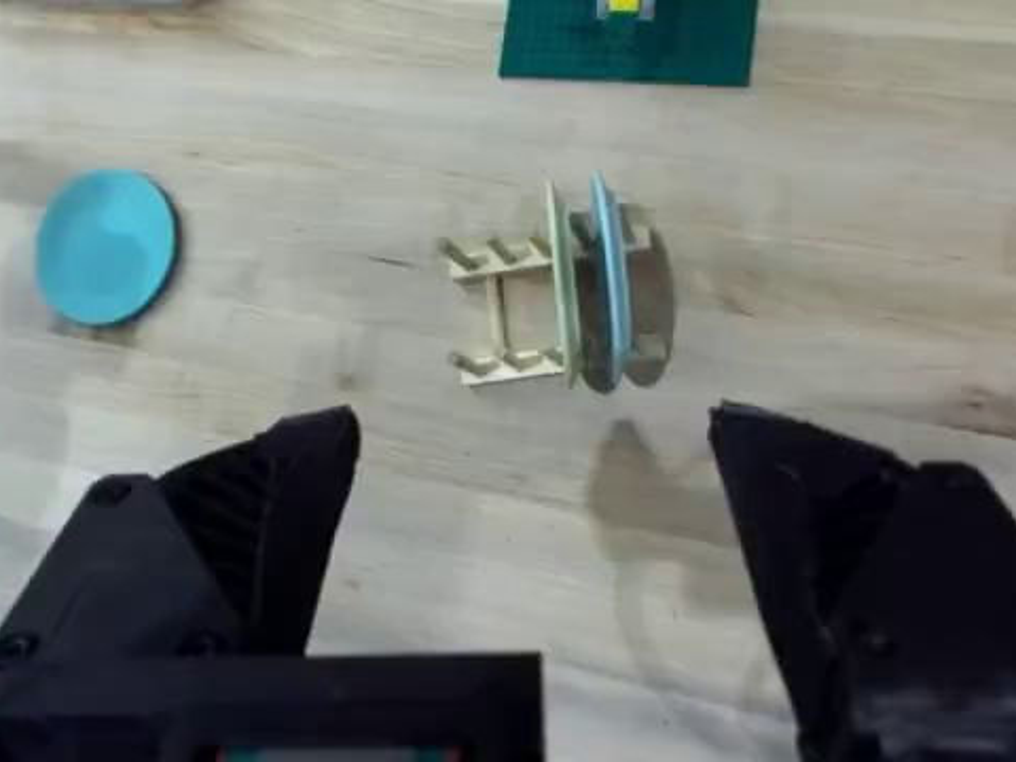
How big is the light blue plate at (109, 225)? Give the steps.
True size: about 11.3 cm
Opposite edges: (105, 170), (105, 322)
Size in pixels = 322 - 170 = 152 px
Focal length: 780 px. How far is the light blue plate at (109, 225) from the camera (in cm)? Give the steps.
Distance = focal length * true size / size in pixels = 780 * 11.3 / 152 = 58.0 cm
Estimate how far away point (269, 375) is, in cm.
52.4
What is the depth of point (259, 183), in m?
0.542
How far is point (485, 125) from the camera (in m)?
0.510
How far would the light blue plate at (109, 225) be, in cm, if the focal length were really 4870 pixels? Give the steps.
Distance = focal length * true size / size in pixels = 4870 * 11.3 / 152 = 362.0 cm
